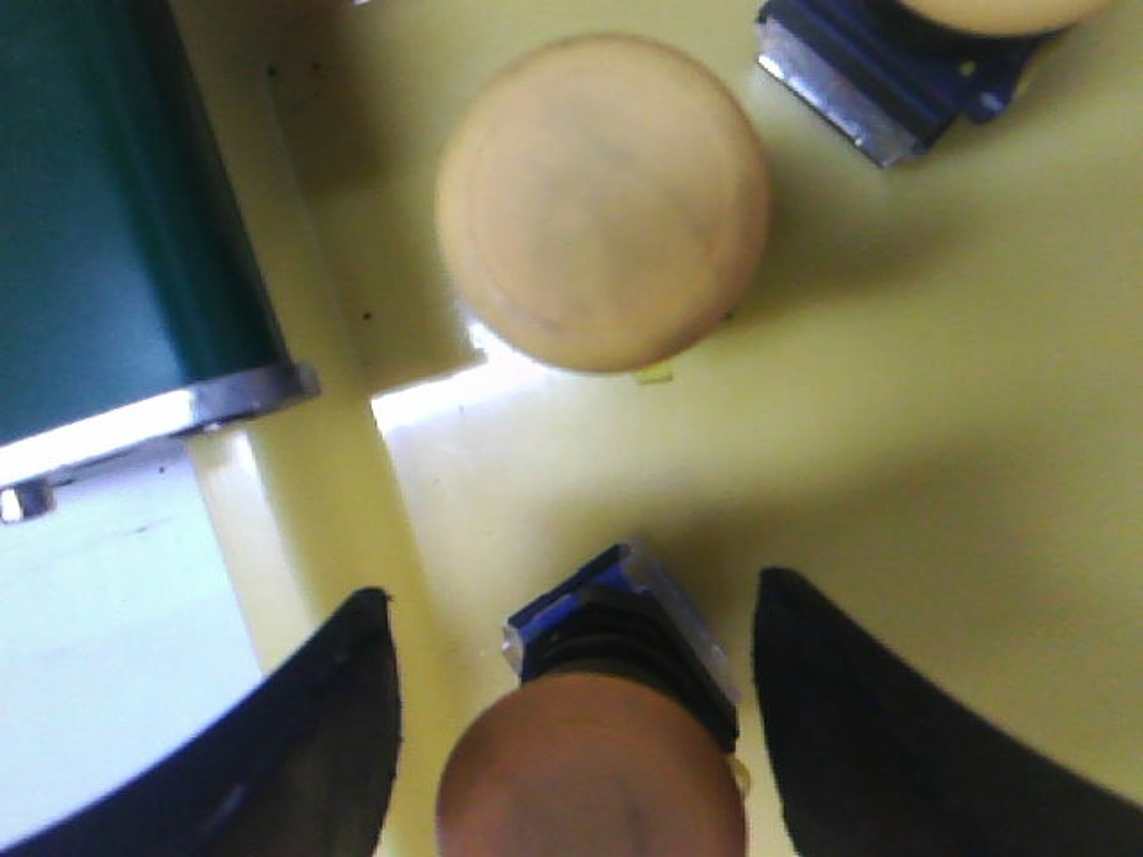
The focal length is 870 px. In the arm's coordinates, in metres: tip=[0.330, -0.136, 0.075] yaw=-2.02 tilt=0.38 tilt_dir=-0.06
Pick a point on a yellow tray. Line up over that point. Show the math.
Yellow tray: pixel (911, 420)
Going straight down, the gripper lands at: (582, 647)
Offset right in the image ≈ 0.058 m
Offset up in the image ≈ 0.027 m
Image right, in the arm's axes = (cos(yaw), sin(yaw)) = (cos(-2.02), sin(-2.02)) = (-0.434, -0.901)
Image up, in the arm's axes = (-sin(yaw), cos(yaw)) = (0.901, -0.434)
Move = offset right × image right + offset up × image up = 0.058 × (-0.434, -0.901) + 0.027 × (0.901, -0.434) = (-0.001, -0.064) m
New position = tip + move = (0.330, -0.136) + (-0.001, -0.064) = (0.329, -0.200) m
Distance to move = √((-0.001)² + (-0.064)²) = 0.064 m
Lined up before moving (within 0.02 m)? 0.064 ≥ 0.02, so no
